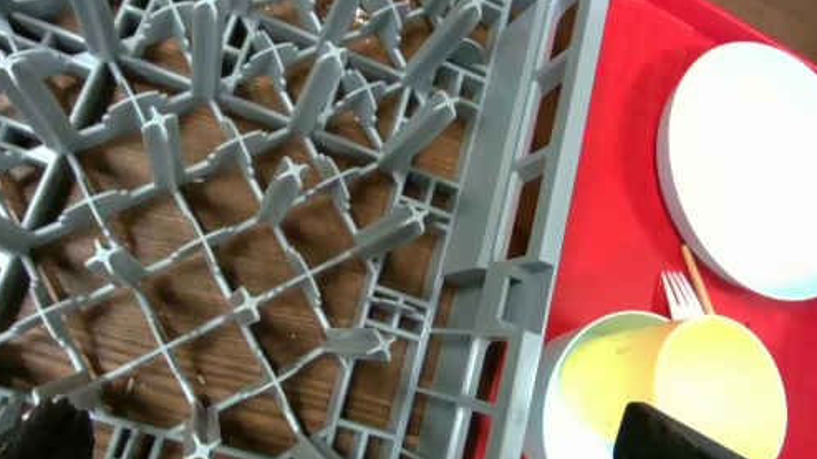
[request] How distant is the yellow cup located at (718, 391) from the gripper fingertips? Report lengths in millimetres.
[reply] About 231 millimetres.
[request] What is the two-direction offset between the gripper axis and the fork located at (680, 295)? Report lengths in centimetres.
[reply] Right 21.3 centimetres; down 11.2 centimetres.
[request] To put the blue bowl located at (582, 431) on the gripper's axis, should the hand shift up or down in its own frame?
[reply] Down.
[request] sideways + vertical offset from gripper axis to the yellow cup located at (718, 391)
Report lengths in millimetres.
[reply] Right 170 millimetres; down 98 millimetres.
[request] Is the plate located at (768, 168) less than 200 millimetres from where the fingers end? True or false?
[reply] False.
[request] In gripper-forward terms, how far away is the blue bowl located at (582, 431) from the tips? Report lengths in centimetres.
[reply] About 14.0 centimetres.
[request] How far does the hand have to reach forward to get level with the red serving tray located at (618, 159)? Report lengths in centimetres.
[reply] About 27.7 centimetres.
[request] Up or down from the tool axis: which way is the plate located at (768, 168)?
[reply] Down.
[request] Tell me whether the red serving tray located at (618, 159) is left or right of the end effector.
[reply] Right.
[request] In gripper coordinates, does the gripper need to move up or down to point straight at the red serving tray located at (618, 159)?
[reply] Down.
